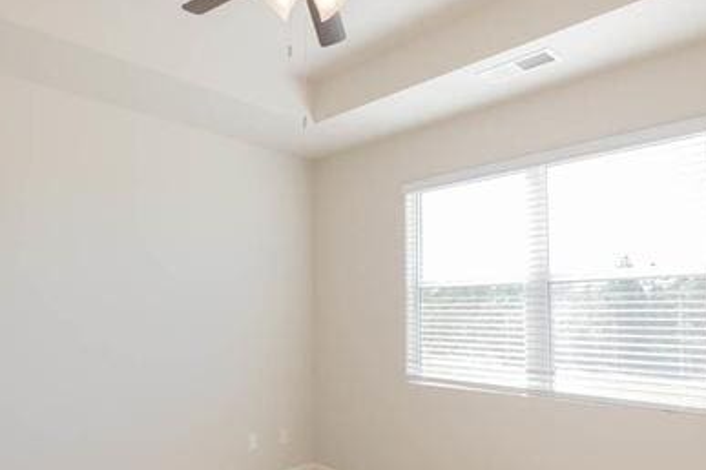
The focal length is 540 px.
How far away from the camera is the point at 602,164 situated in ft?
10.9

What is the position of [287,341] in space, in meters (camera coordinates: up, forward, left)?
(-0.90, 4.45, 0.56)

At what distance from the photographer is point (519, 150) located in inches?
143

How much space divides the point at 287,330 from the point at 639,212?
2.59 meters

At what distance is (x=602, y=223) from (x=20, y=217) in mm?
3325

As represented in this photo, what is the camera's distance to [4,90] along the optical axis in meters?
2.99

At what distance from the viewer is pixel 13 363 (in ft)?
9.33

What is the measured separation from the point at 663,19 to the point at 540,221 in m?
1.17

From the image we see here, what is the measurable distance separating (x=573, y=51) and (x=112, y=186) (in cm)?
278

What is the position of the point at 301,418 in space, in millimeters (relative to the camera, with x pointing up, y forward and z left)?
(-1568, 4481, 441)

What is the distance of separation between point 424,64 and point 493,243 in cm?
122

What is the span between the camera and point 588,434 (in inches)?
124

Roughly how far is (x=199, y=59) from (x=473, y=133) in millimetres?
1847

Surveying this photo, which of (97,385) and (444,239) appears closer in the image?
(97,385)

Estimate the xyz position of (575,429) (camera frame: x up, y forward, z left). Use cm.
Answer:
(-112, 319, -124)

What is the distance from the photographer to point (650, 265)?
3085mm

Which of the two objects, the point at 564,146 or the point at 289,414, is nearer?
the point at 564,146

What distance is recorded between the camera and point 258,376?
13.7ft

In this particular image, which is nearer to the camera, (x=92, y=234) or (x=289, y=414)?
(x=92, y=234)

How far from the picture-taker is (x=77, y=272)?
3197 millimetres

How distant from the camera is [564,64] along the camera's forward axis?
325 cm
